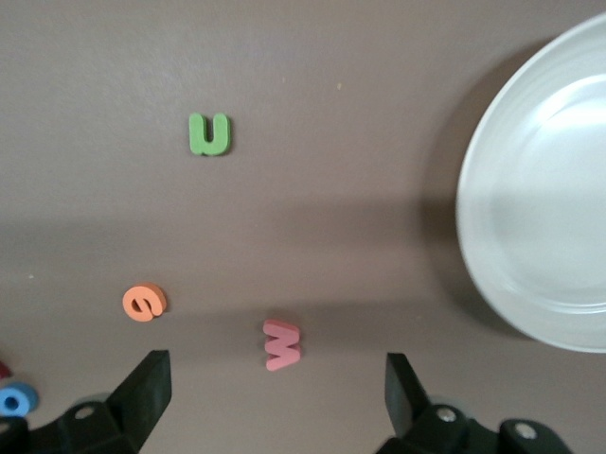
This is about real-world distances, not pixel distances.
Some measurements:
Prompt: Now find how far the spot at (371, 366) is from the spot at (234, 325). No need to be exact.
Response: 10 centimetres.

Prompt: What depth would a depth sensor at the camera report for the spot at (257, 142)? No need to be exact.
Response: 23 centimetres.

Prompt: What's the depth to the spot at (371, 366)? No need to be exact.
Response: 26 centimetres.

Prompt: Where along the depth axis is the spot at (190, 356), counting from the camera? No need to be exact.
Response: 26 centimetres.

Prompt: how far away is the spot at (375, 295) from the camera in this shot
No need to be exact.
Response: 25 centimetres.

